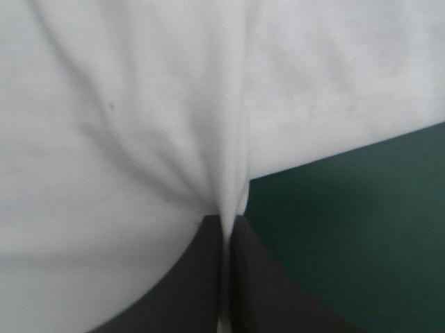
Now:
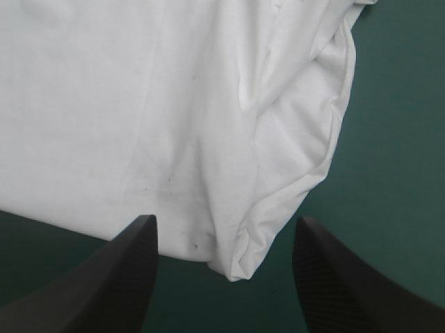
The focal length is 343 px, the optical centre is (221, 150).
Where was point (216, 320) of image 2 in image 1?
out of view
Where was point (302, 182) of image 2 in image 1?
out of view
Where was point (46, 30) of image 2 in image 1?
out of view
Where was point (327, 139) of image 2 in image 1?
out of view
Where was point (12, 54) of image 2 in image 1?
out of view
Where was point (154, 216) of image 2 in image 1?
on the gripper
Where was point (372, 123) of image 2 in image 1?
out of view
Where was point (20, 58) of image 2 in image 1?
out of view
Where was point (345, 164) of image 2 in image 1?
out of view
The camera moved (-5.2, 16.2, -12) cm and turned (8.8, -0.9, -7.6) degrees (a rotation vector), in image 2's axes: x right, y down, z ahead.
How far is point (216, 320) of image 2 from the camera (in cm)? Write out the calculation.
In image 1: out of view, so can't triangulate
Depth by eye: about 26.6 cm
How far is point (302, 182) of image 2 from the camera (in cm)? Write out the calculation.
In image 1: out of view, so can't triangulate
Depth by eye: about 25.9 cm
